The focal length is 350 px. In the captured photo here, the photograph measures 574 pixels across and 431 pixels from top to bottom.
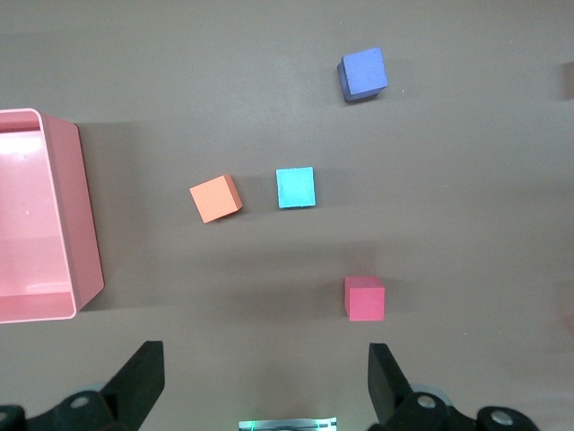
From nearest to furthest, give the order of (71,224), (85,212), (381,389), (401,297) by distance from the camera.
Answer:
(381,389)
(71,224)
(85,212)
(401,297)

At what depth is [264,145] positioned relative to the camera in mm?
600

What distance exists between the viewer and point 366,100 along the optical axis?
23.11 inches

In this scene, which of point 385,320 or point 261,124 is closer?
point 261,124

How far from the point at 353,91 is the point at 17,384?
32.70 inches

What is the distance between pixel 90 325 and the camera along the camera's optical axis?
0.66 metres

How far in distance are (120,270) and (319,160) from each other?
0.41 meters

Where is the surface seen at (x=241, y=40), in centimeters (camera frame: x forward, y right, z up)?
(57.1, -8.0, 29.5)

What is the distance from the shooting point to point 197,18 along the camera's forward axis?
22.28 inches

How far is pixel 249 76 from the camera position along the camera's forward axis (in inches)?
22.87

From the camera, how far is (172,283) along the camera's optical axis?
642 millimetres

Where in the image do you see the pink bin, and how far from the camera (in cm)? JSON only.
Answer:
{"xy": [33, 220], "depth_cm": 61.9}

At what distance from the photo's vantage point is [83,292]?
0.57 meters

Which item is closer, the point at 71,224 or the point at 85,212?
the point at 71,224

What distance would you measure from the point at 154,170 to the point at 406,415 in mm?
593

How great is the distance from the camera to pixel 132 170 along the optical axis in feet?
1.99

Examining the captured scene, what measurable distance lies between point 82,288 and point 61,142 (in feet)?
0.77

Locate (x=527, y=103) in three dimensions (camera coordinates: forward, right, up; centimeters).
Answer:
(58.7, 40.6, 19.7)
